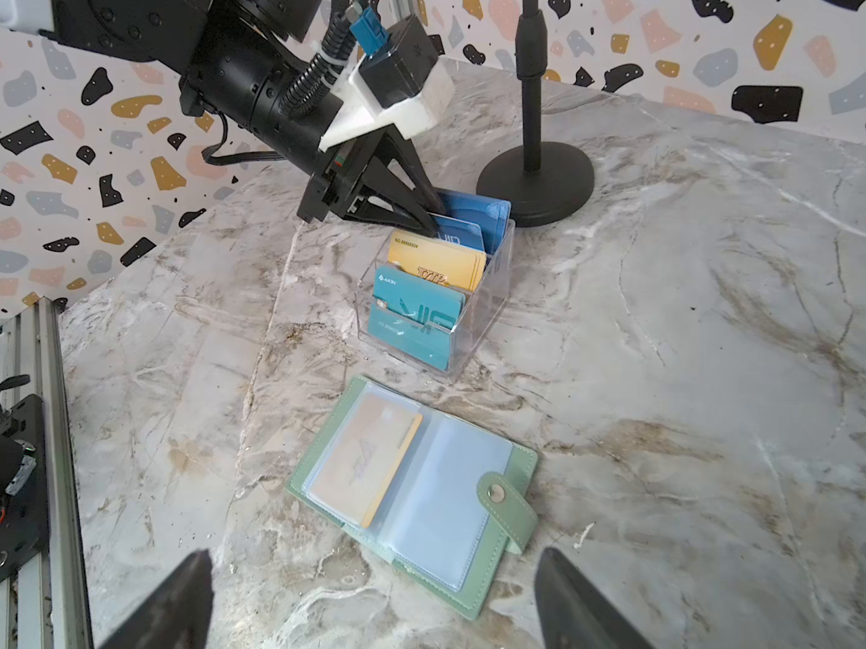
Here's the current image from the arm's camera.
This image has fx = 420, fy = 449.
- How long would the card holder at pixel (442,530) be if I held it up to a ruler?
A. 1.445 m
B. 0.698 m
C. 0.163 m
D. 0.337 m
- C.
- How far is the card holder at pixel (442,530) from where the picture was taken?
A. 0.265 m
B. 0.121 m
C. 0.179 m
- A.
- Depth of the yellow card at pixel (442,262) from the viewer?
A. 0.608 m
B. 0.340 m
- B.
